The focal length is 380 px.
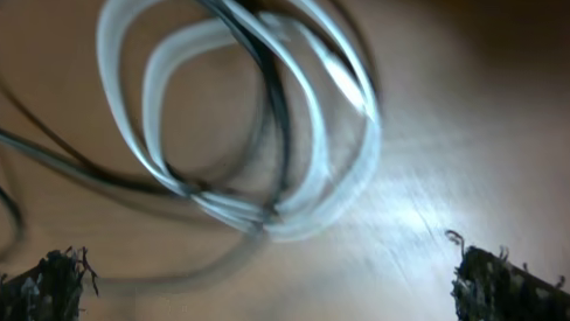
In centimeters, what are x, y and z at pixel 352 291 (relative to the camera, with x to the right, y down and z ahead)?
(3.1, 6.0, 17.8)

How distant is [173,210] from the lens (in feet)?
0.602

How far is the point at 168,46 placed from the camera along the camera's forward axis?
0.145 metres

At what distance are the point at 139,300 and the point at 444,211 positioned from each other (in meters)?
0.178

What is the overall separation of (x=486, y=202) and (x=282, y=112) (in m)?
0.082

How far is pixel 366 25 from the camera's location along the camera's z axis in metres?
0.125

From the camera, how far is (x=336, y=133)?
0.145 metres

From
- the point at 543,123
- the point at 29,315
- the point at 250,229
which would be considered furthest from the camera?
the point at 250,229

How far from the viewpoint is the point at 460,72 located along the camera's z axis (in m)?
0.125

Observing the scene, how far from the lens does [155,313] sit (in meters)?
0.225

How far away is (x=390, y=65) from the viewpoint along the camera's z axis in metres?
0.129

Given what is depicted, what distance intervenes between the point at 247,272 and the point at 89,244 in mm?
97

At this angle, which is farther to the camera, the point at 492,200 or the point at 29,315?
the point at 492,200

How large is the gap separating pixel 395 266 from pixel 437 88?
7.9cm

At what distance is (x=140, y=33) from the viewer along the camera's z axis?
14.5cm

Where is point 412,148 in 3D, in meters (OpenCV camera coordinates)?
(0.046, -0.004, 0.140)

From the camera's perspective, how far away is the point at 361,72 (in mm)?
132

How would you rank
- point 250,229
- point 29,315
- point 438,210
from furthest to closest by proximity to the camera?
point 250,229 > point 438,210 > point 29,315

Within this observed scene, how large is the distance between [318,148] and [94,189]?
122mm

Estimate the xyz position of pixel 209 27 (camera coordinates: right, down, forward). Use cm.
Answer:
(-2.8, -4.9, 13.8)

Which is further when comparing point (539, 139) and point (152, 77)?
point (152, 77)

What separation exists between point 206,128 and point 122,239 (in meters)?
0.092

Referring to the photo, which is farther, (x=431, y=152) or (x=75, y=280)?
(x=431, y=152)
